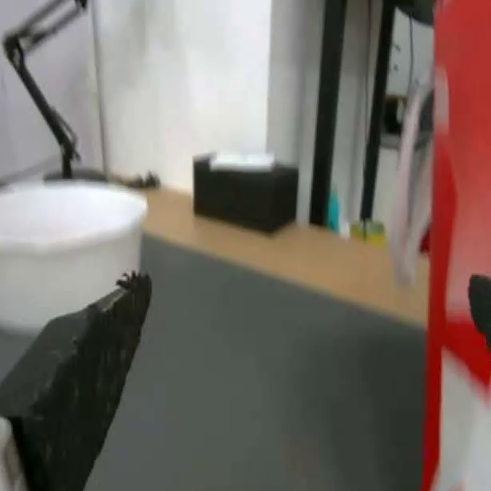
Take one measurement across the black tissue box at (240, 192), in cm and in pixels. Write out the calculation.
True size ≈ 22.6 cm
Opposite edges: (194, 186), (296, 201)
Size in pixels = sqrt((296 - 194)^2 + (201 - 186)^2) = 103 px
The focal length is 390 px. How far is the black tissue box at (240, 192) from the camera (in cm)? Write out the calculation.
Depth = focal length * true size / size in pixels = 390 * 22.6 / 103 = 85.6 cm
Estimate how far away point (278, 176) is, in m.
0.80
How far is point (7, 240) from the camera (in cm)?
41.1
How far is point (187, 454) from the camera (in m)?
0.36
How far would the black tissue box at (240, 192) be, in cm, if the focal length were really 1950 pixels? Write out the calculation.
Depth = focal length * true size / size in pixels = 1950 * 22.6 / 103 = 427.9 cm
